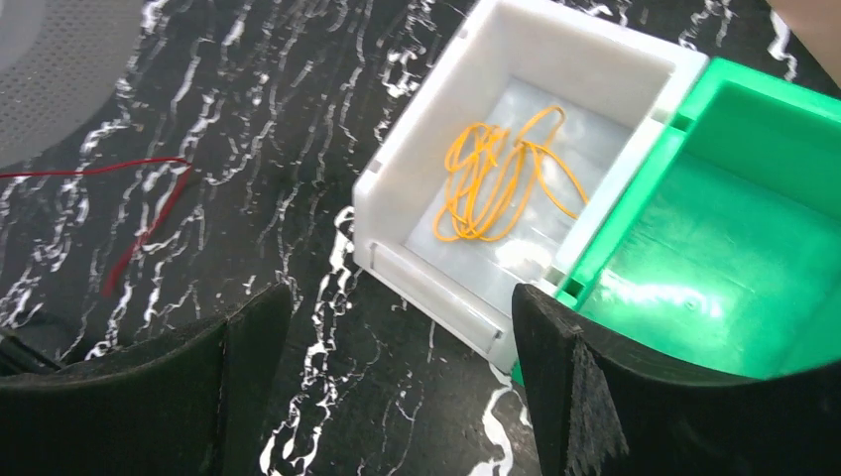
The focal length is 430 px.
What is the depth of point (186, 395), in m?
0.08
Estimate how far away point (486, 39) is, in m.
0.25
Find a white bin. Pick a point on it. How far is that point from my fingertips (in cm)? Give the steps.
Where the fingertips would meet: at (398, 293), depth ≈ 14.9 cm
White bin: at (533, 57), depth ≈ 26.4 cm
Ahead = object depth - fingertip depth = 26.4 - 14.9 = 11.5 cm
Right of the fingertips ≈ 7.7 cm
Down from the fingertips ≈ -13.2 cm
Straight-line distance = √(ahead² + right² + down²) = √(11.5² + 7.7² + (-13.2)²) = 19.1 cm
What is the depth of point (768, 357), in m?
0.23
